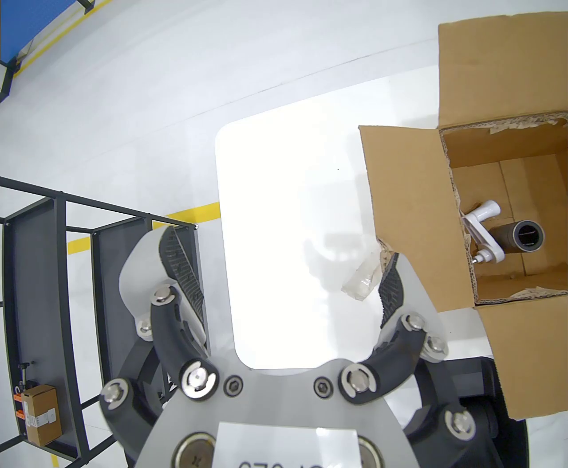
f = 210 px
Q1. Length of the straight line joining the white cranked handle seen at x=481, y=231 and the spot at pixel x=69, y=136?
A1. 262.3 centimeters

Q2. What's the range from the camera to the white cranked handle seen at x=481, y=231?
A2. 35.0 centimeters

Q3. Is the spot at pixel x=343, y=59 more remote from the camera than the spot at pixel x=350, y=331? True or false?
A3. True

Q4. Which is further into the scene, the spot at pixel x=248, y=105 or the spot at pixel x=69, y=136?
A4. The spot at pixel x=69, y=136

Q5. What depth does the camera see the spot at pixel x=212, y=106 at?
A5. 131.3 centimeters

